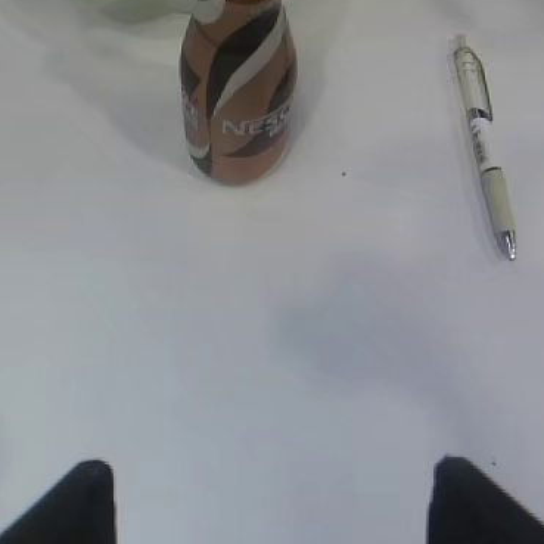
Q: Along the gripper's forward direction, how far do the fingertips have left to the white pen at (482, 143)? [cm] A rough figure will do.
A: 33 centimeters
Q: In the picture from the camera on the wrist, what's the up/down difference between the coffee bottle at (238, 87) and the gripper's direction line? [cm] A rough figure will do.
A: up 5 centimeters
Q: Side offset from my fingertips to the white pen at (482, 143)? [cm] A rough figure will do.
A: right 12 centimeters
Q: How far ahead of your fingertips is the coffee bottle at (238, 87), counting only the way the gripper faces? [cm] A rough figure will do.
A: 23 centimeters
